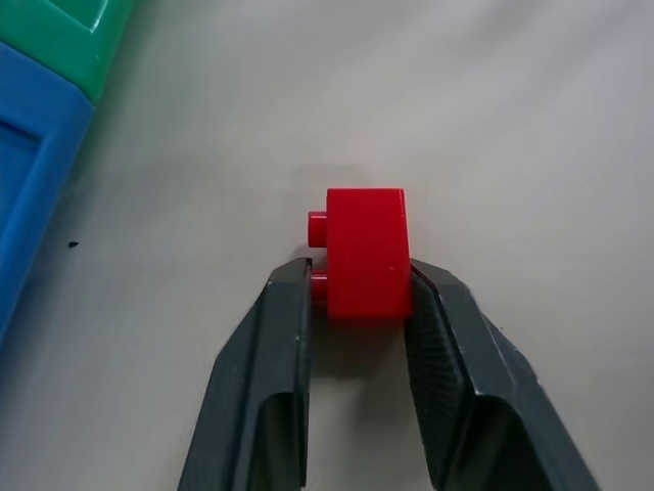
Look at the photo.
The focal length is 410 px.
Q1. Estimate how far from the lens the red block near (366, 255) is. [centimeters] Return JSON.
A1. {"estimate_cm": 8.8}

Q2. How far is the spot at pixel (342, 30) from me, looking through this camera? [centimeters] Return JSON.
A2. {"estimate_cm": 14.3}

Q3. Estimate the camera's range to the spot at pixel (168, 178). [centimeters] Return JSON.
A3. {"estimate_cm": 12.3}

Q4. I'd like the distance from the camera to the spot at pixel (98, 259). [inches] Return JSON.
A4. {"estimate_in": 4.5}

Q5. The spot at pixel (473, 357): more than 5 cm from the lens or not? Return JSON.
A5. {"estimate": true}

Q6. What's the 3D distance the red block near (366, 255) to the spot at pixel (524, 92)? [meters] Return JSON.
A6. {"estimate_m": 0.086}

